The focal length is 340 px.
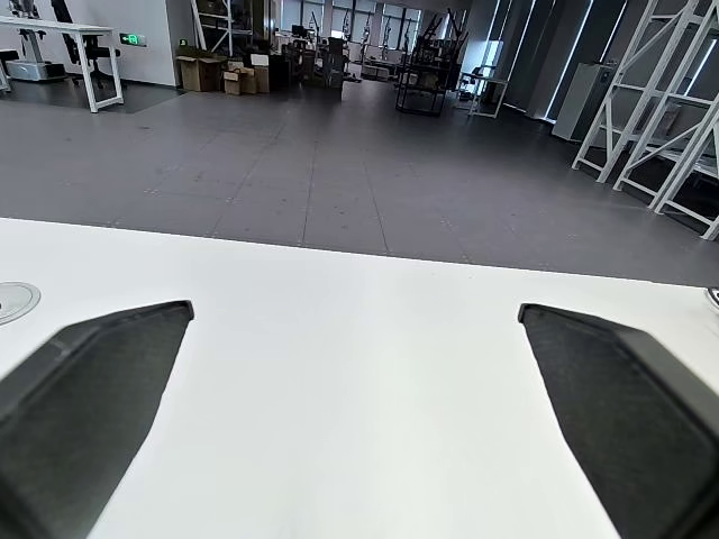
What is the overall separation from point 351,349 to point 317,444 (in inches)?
3.38

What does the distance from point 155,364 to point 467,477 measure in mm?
199

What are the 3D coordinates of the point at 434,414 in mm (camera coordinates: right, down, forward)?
(54, 91, 244)

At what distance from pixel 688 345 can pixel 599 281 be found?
0.116m

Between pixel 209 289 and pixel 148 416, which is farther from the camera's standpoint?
pixel 209 289

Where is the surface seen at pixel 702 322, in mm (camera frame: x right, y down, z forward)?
(419, 43, 411)

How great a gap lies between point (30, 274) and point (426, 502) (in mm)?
375

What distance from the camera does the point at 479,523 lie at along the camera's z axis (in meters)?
0.191

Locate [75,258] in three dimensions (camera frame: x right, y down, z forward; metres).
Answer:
(-0.273, -0.028, 0.328)

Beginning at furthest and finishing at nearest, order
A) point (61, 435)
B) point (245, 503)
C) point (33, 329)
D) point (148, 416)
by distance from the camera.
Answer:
point (33, 329) > point (245, 503) > point (148, 416) > point (61, 435)

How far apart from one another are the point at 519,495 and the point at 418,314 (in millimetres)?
166

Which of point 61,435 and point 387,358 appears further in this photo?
point 387,358

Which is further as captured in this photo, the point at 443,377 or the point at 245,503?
the point at 443,377

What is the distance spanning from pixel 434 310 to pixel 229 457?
22.2 centimetres

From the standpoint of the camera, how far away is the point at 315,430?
221 millimetres

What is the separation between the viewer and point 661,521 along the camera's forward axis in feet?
0.167

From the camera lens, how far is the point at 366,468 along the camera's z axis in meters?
0.206

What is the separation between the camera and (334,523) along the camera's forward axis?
18.0 cm

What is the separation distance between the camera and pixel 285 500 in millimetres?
185

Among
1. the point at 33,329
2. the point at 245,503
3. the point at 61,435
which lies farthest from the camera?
the point at 33,329

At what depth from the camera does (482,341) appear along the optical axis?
315mm

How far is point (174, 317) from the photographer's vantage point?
0.093 metres

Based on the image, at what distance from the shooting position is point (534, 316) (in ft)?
0.308
